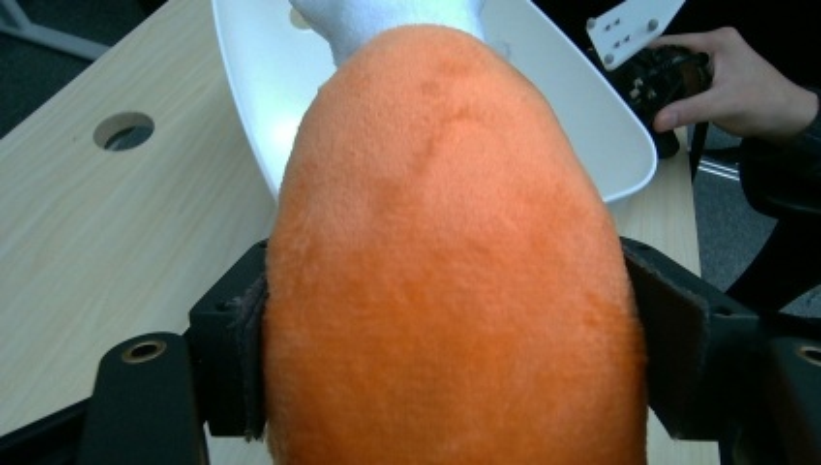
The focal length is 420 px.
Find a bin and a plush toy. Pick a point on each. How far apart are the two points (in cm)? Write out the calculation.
Bin: pixel (581, 126), depth ≈ 24.9 cm
Plush toy: pixel (446, 272), depth ≈ 6.1 cm
Gap in the image plane ≈ 11.9 cm
Depth gap = 24.9 - 6.1 = 18.8 cm
Distance = √(gap in the image plane² + depth gap²) = √(11.9² + 18.8²) = 22.2 cm
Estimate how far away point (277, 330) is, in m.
0.07
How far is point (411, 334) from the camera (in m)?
0.06
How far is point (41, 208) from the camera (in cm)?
32.4
